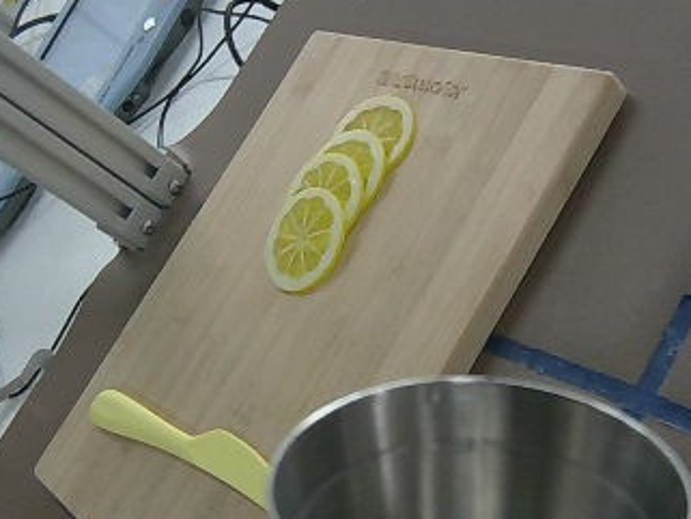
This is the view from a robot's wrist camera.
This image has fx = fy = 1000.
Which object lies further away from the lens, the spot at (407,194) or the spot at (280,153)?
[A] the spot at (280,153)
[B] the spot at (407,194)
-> A
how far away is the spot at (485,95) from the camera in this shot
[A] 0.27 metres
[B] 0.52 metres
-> B
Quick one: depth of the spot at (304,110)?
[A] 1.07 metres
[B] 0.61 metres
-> B
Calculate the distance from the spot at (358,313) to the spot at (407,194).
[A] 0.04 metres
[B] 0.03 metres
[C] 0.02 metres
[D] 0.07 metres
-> D
